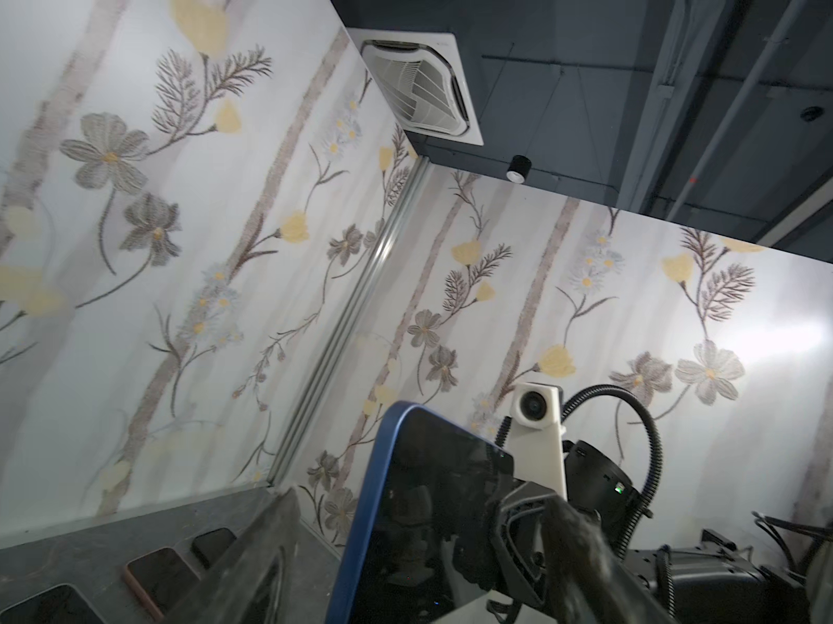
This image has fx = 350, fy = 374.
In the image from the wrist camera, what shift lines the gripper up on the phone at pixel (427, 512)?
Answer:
Right 0.1 in, then down 1.2 in.
